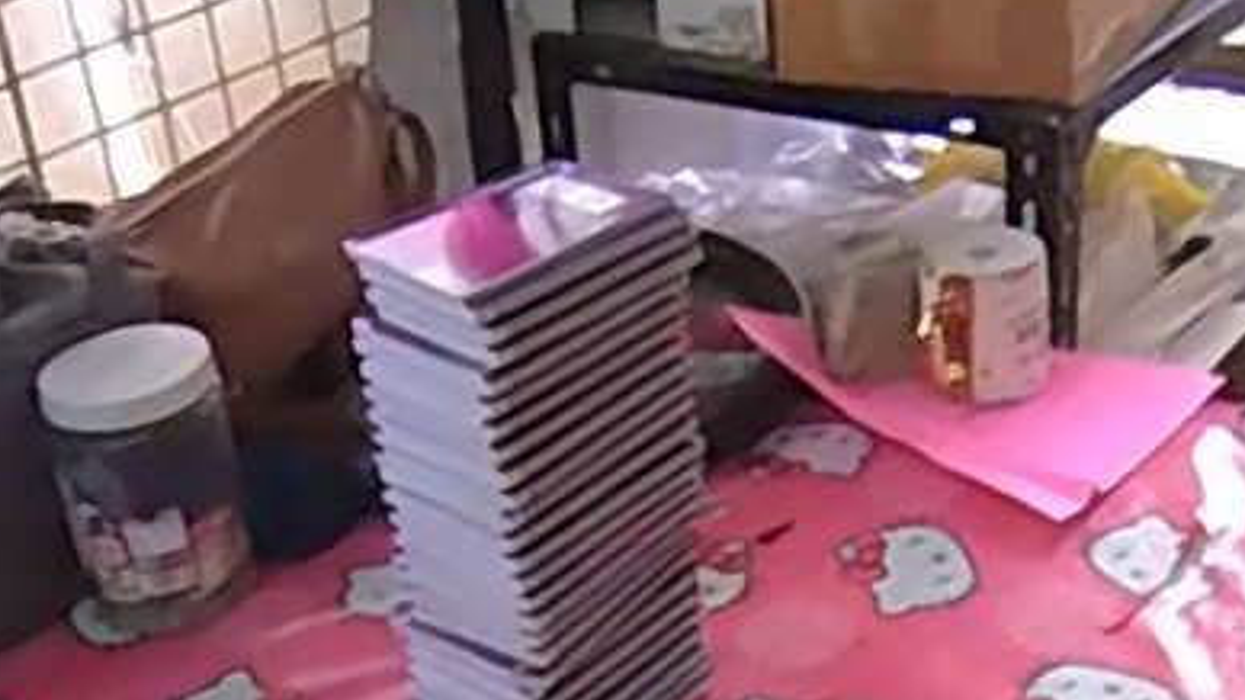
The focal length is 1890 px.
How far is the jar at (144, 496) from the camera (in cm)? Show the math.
Endpoints: (114, 329), (183, 626)
Physical size ~ 18.0 cm
Apparent size = sqrt((183 - 114)**2 + (626 - 329)**2) = 305 px
Depth = focal length * physical size / apparent size = 1890 * 18.0 / 305 = 111.5 cm
